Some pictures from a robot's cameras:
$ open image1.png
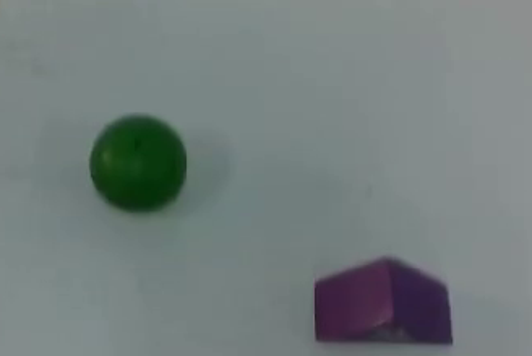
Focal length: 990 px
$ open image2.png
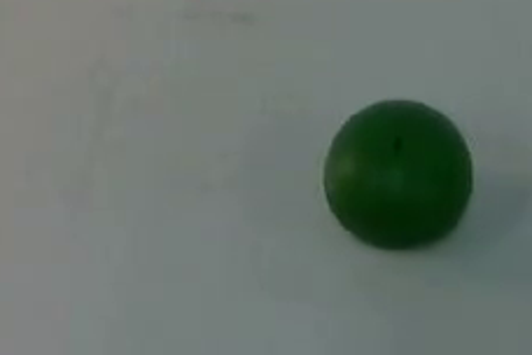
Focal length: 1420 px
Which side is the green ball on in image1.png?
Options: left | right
left
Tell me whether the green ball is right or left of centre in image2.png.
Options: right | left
right
